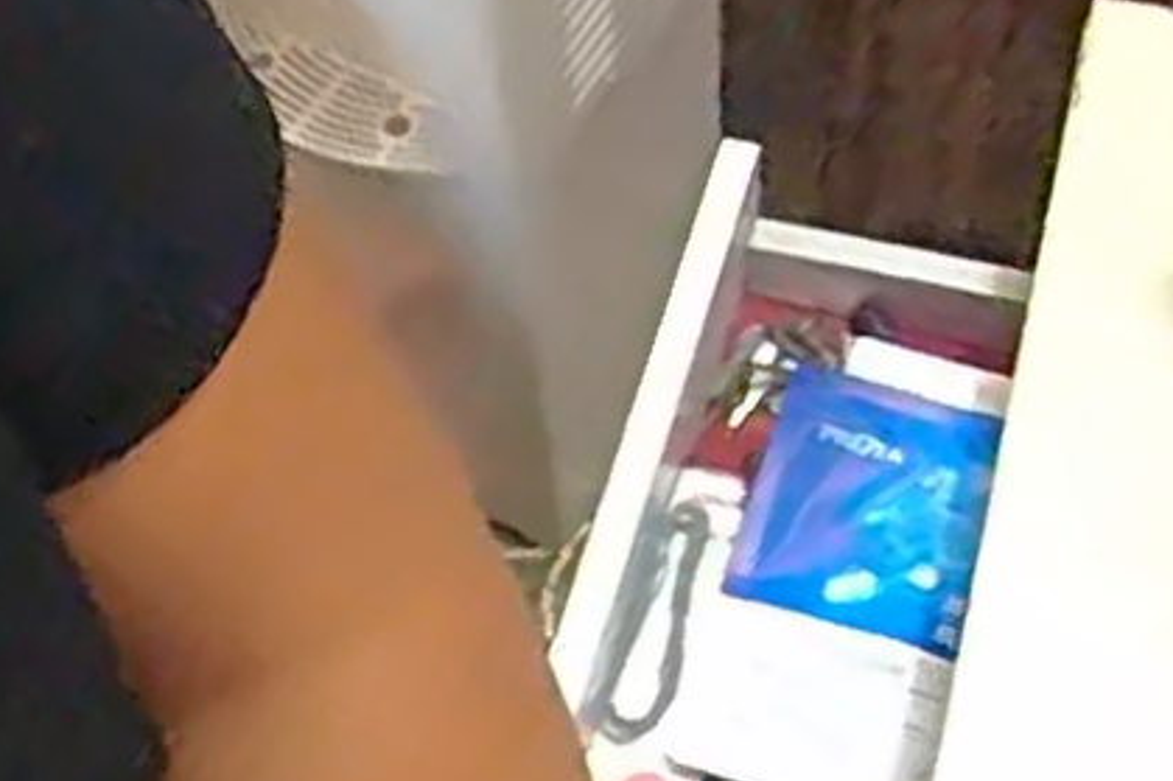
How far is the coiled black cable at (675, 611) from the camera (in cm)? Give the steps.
Edge pixels: (696, 500), (614, 746)
True size ≈ 9.7 cm
Apparent size = √((696 − 614)² + (746 − 500)²) = 259 px
Focal length ≈ 1850 px
Distance from the camera = focal length × true size ÷ apparent size = 1850 × 9.7 ÷ 259 = 69.3 cm
